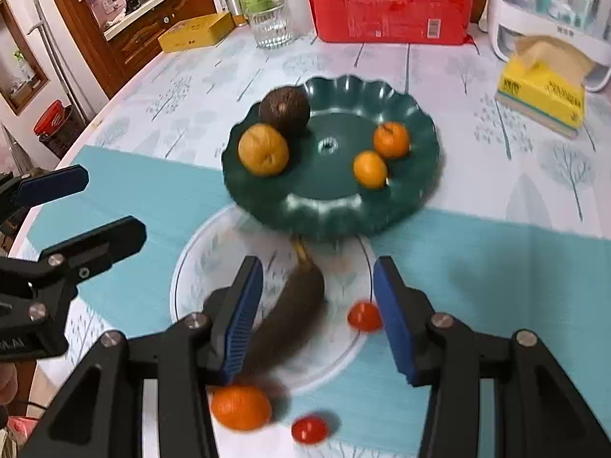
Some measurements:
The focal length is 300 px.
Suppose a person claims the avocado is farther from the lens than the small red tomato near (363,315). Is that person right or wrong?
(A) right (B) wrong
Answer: A
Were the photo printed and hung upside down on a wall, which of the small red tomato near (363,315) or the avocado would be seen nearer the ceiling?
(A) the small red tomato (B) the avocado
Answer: A
